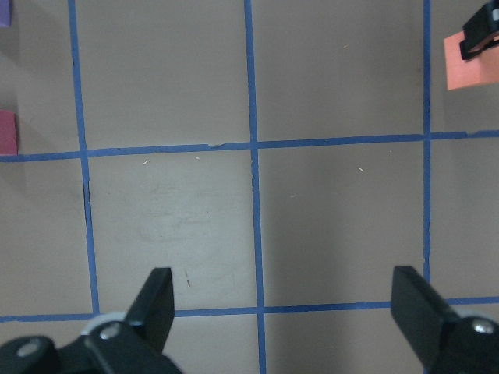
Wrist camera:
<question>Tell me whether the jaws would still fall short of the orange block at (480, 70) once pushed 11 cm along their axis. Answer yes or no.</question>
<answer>yes</answer>
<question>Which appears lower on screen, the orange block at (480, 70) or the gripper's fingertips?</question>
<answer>the gripper's fingertips</answer>
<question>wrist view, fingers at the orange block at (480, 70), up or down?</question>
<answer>up</answer>
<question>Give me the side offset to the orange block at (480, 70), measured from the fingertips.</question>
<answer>right 21.2 cm</answer>
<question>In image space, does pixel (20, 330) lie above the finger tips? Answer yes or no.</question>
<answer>no</answer>
